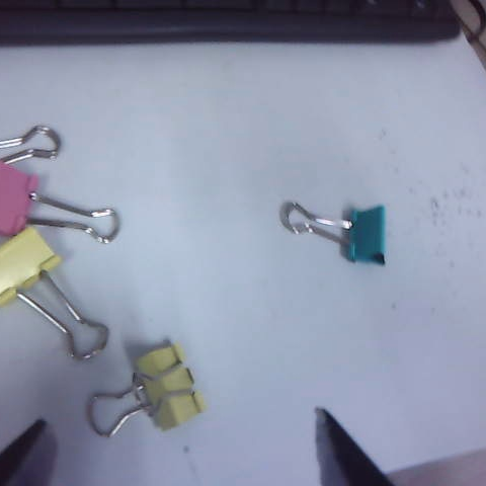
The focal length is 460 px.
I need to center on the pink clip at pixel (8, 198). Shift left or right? From what I can see, left.
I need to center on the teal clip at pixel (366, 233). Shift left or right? From what I can see, right.
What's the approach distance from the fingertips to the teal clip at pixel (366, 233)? That'd be 12.1 centimeters.
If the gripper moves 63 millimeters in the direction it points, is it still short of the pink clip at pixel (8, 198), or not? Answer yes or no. Yes.
